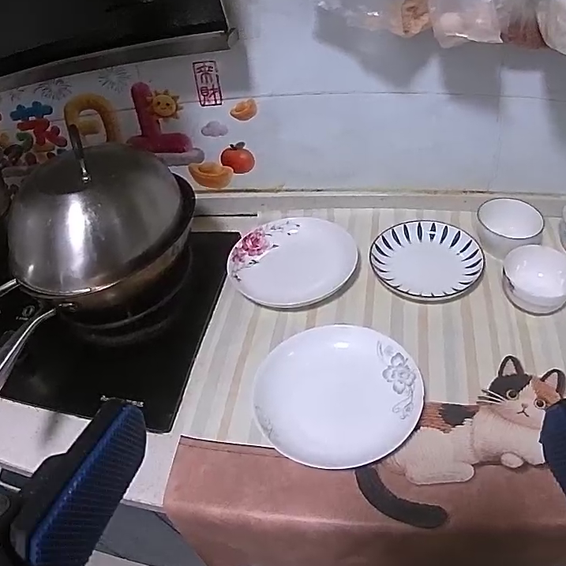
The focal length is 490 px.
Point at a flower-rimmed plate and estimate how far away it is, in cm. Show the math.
Pixel: (288, 263)
Opposite edges: (229, 277), (357, 248)
Span in pixels = sqrt((357 - 229)^2 + (277 - 248)^2) = 131 px
True span ≈ 20.9 cm
Distance = focal length * true span / span in pixels = 490 * 20.9 / 131 = 78.2 cm
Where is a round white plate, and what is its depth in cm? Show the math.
Pixel: (336, 395)
Opposite edges: (253, 397), (423, 397)
Span in pixels = 423 - 253 = 170 px
True span ≈ 20.7 cm
Distance = focal length * true span / span in pixels = 490 * 20.7 / 170 = 59.7 cm
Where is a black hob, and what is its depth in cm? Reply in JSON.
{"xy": [69, 373], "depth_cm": 61.6}
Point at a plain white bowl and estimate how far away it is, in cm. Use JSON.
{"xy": [537, 277], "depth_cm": 68.9}
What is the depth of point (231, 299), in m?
0.723
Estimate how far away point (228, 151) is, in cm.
82.3
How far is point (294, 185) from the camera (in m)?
0.863
